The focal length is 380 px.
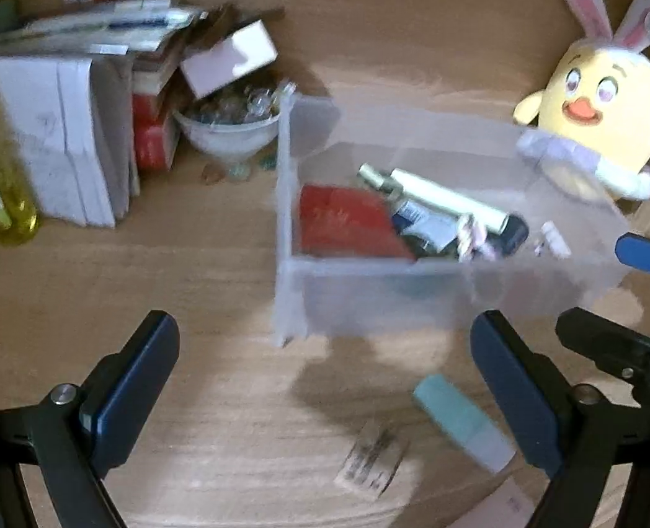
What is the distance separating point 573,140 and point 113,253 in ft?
1.363

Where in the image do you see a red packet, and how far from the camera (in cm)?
[344, 222], 22.3 cm

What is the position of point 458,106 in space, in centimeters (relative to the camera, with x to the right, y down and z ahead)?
(15.6, -17.8, 39.5)

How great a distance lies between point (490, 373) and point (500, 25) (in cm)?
38.5

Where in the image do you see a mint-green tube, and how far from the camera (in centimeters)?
(462, 420), 18.9 centimeters

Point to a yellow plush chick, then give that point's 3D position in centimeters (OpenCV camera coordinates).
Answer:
(605,119), at (27.1, -12.7, 27.4)

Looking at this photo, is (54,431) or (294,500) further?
(294,500)

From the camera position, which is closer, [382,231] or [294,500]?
[294,500]

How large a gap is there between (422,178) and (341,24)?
168mm

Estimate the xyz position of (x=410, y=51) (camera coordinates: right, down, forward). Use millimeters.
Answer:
(89, -214, 337)

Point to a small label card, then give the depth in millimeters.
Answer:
(369,460), 173 millimeters

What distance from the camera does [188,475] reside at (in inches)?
6.46

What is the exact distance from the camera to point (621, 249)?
172 millimetres

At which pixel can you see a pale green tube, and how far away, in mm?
(449,197), 280 mm

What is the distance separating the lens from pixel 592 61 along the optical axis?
27.1 centimetres

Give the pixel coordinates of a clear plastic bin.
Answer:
[291, 206]

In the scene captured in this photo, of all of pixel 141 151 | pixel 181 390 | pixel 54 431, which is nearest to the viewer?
pixel 54 431

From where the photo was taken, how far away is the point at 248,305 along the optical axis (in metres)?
0.236

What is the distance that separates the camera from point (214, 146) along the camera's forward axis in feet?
0.943

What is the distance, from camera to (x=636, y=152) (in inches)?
10.58

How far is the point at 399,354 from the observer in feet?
0.745

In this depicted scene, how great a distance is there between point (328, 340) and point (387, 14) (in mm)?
300

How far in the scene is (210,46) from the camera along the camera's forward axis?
23.6 cm
